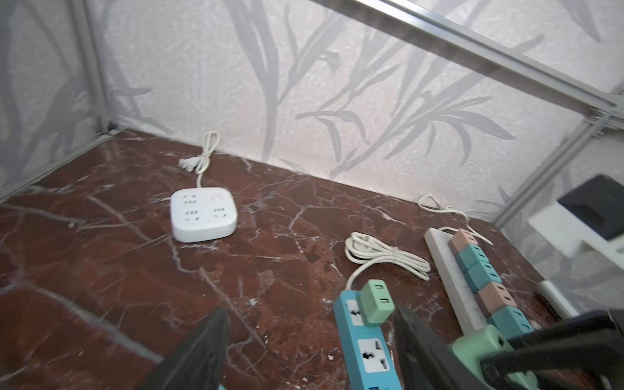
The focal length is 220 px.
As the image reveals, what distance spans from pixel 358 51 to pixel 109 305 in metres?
0.598

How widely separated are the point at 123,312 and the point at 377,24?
24.88 inches

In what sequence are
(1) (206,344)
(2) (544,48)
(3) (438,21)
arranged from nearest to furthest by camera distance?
(1) (206,344) < (3) (438,21) < (2) (544,48)

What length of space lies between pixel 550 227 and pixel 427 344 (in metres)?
0.143

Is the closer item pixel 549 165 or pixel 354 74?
pixel 354 74

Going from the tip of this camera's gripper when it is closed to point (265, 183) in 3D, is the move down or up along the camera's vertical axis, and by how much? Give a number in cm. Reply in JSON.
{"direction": "up", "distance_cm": 7.5}

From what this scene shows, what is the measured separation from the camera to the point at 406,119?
58.4cm

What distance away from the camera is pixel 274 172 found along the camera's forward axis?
576 mm

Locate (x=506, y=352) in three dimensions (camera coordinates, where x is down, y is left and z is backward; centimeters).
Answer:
(10.6, -14.0, -15.6)

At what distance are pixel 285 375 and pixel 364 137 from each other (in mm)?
523

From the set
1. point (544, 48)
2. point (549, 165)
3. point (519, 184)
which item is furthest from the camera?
point (519, 184)

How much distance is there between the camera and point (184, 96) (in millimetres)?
535

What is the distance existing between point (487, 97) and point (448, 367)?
27.58 inches

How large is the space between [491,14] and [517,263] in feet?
1.897

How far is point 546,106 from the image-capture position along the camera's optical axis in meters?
0.572

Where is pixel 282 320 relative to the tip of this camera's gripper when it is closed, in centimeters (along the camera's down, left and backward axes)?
(11.3, 3.9, -20.9)

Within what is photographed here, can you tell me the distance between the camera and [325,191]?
580mm

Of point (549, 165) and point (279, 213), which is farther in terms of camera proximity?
point (549, 165)

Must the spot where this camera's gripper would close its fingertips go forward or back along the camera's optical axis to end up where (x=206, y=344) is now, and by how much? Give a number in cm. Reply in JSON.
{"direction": "back", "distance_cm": 1.8}

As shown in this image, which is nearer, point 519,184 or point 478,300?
point 478,300

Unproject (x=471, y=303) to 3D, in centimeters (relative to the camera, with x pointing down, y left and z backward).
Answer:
(18.2, -28.4, -38.8)

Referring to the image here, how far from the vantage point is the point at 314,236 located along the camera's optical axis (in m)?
0.443

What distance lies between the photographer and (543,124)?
23.55 inches

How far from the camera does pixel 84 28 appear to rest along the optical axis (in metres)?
0.434

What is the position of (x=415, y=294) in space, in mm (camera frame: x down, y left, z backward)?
(175, -195, -407)

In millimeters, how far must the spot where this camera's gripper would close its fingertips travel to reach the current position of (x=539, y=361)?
160

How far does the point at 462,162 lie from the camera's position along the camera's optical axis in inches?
25.81
